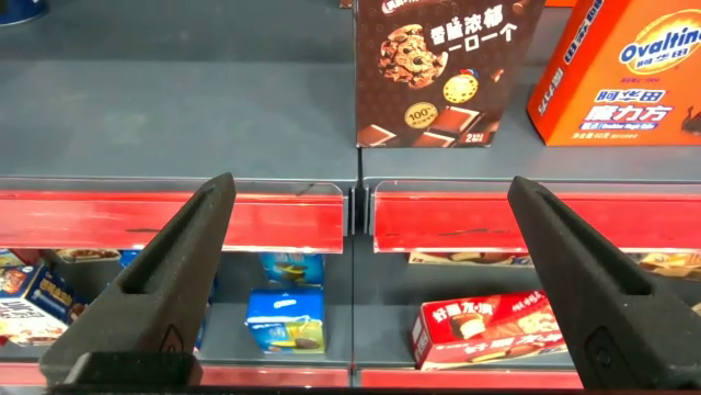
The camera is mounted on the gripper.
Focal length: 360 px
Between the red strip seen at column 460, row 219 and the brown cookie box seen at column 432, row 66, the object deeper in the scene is the red strip.
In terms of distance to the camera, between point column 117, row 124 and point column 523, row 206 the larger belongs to point column 117, row 124.
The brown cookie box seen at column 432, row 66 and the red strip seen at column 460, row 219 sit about 9.2 centimetres from each other.
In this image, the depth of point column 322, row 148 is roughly 23.6 centimetres.
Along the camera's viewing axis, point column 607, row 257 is 8.7 centimetres out.
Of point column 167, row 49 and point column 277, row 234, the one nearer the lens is point column 277, row 234.
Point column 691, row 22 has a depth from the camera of 17.5 centimetres.
